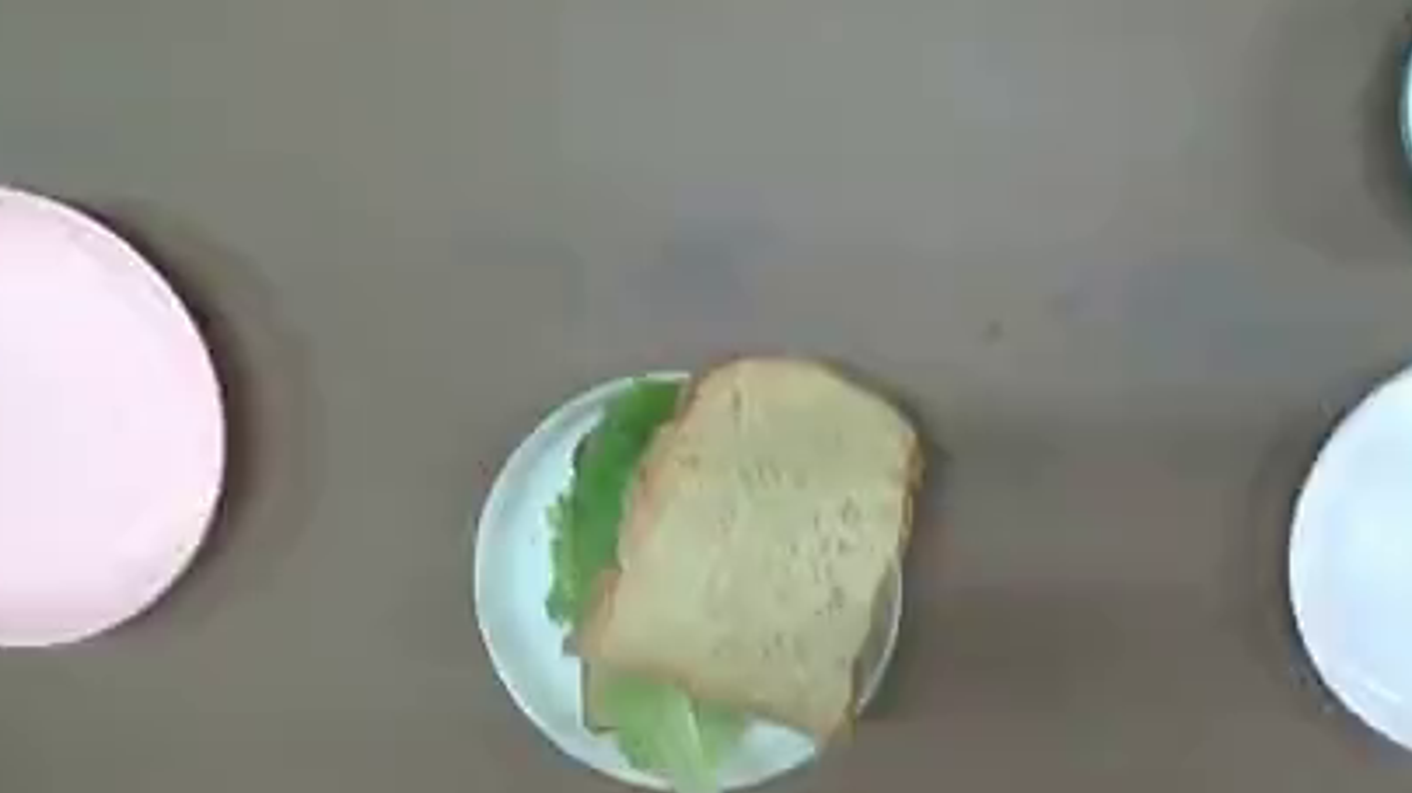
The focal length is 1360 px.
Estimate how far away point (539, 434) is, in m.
0.573
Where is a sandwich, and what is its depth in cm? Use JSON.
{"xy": [732, 522], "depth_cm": 52.5}
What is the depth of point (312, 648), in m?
0.613
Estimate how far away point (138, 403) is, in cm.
59.1
